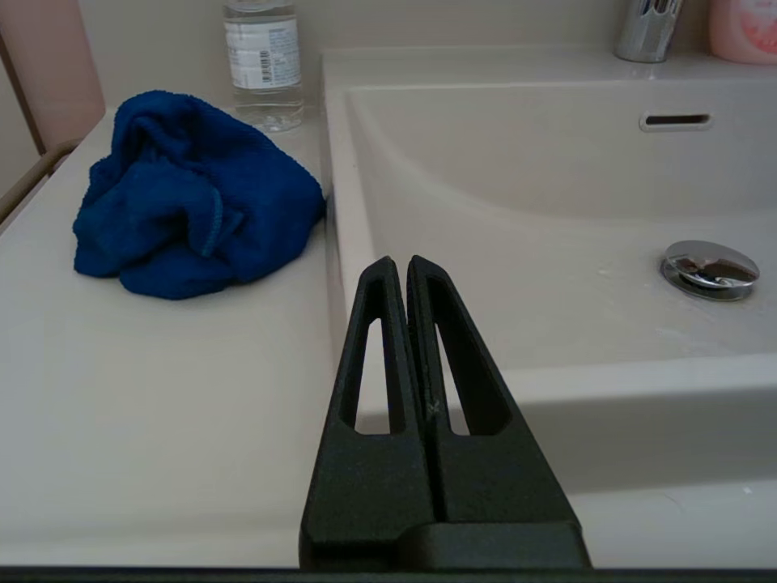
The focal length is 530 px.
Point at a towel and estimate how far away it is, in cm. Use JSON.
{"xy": [193, 198], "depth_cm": 26.2}
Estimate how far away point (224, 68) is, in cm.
52.7
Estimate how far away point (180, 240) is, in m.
0.282
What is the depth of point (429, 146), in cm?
46.0
